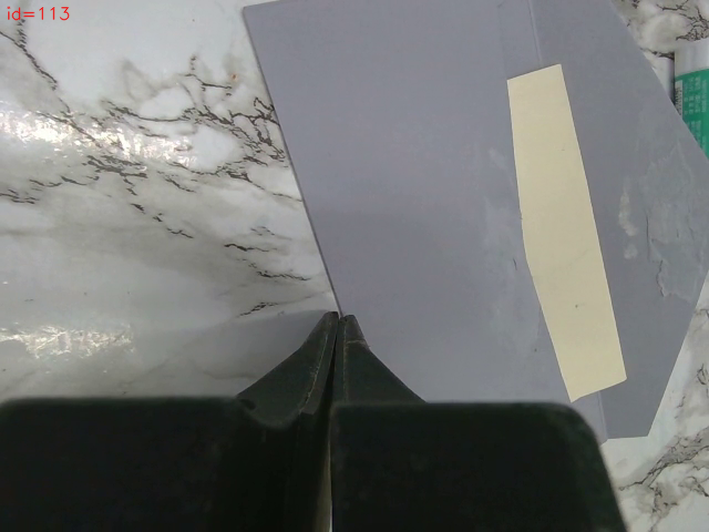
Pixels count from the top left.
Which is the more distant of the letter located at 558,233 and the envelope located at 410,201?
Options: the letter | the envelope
the letter
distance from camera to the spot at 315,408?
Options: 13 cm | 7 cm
7 cm
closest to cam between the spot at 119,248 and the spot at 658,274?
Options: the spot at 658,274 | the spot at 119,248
the spot at 119,248
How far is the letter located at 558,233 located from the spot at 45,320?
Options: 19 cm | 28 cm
19 cm
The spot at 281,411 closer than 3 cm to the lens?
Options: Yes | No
No
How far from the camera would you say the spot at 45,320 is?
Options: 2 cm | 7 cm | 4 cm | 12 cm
12 cm
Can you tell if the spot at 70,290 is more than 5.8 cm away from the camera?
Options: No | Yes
Yes
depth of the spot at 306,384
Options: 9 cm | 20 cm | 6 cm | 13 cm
9 cm
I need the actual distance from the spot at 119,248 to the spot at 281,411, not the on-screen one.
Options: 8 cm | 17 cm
8 cm
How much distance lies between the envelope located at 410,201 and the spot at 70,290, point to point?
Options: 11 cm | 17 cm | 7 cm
11 cm
